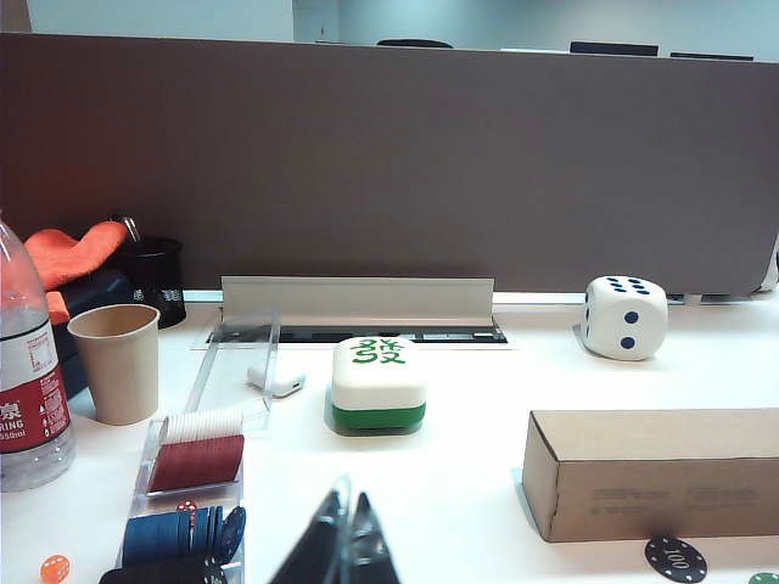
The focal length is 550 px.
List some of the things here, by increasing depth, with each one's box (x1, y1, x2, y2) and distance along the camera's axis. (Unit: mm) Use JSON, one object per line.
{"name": "poker chip", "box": [213, 506, 246, 565], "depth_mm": 339}
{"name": "poker chip", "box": [645, 537, 707, 583], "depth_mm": 371}
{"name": "brown cardboard box", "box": [522, 409, 779, 541], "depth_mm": 372}
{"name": "poker chip", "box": [148, 434, 245, 492], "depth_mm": 406}
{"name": "plastic bottle", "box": [0, 218, 75, 492], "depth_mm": 409}
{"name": "paper cup", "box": [67, 304, 159, 425], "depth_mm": 466}
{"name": "white earbud", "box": [247, 366, 307, 398], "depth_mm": 549}
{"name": "orange cloth", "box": [24, 221, 128, 324], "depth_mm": 612}
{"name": "white dice", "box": [581, 276, 668, 360], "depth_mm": 632}
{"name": "clear plastic tray", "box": [129, 311, 279, 584], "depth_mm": 655}
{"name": "black mesh pen holder", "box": [112, 237, 186, 328], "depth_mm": 674}

